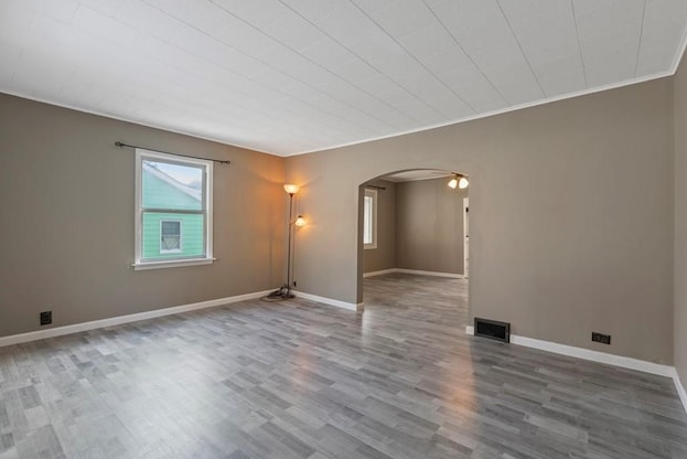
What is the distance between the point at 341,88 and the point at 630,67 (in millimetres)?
2499

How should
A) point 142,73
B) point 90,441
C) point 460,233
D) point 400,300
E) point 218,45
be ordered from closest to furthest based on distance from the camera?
point 90,441
point 218,45
point 142,73
point 400,300
point 460,233

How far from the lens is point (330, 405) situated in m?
2.37

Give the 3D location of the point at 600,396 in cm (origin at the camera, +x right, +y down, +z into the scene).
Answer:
(201, 131, 250)

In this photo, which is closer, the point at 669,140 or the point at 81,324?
the point at 669,140

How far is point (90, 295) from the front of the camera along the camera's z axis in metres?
4.02

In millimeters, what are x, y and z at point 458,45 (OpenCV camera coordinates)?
(855, -1369, 2386)

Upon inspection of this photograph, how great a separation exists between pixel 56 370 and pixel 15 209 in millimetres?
1870

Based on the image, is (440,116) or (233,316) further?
(233,316)

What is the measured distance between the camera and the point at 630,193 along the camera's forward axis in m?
2.99

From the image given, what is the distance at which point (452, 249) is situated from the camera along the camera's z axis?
8.50m

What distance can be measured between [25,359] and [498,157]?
211 inches

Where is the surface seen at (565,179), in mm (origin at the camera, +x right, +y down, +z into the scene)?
(2305, -522, 3325)

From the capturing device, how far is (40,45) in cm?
248

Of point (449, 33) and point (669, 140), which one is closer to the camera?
point (449, 33)

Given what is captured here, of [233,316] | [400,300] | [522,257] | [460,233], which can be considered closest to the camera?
[522,257]

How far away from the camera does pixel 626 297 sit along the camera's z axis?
3.00 meters

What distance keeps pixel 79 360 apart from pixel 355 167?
412 centimetres

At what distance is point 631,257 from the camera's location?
9.78 ft

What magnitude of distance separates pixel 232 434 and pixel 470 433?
151 centimetres

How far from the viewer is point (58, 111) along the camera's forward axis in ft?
12.4

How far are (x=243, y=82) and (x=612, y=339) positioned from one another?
430 cm

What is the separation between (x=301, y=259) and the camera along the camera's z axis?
19.6ft
